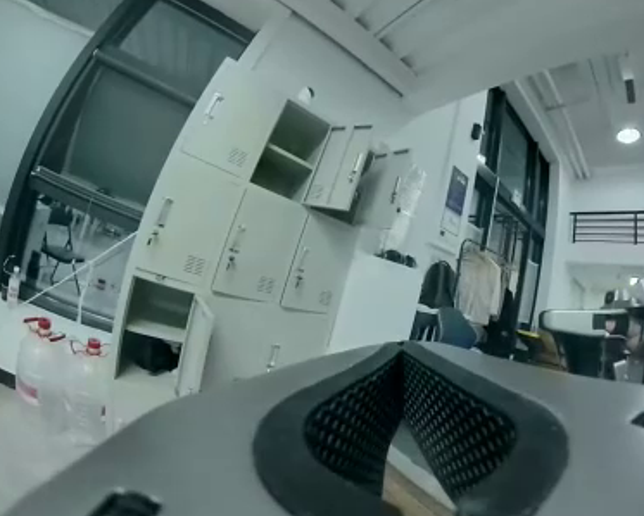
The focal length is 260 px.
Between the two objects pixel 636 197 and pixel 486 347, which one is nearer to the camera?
pixel 486 347

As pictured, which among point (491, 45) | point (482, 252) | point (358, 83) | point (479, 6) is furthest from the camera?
point (482, 252)

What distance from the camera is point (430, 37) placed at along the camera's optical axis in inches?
54.30

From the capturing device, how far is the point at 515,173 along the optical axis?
11.935ft

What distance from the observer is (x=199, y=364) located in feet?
2.75

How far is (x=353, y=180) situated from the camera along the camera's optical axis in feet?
3.45

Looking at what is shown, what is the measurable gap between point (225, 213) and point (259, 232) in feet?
0.52

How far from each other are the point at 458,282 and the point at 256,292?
2.04m

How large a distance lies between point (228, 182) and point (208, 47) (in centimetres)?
137.9

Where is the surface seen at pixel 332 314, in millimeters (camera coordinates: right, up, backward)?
(46, -282, -1310)

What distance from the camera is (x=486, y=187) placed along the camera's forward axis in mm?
3088

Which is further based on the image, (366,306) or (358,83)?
(358,83)

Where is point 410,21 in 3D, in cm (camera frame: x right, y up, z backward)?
(52.6, 166.4, -132.8)

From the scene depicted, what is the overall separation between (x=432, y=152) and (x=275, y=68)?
1.54 metres

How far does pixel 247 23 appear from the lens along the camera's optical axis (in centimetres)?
152.7

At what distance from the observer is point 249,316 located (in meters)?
1.14

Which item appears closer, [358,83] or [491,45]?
[491,45]

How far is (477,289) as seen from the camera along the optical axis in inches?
97.06

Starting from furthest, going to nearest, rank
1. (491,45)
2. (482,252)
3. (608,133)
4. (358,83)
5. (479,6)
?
(608,133) > (482,252) > (358,83) > (491,45) > (479,6)

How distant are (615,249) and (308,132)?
661.0 centimetres

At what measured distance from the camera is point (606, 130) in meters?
2.87

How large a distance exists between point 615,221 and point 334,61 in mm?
6538

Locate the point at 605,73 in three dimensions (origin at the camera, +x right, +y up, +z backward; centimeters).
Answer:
(455.5, 305.3, -203.7)
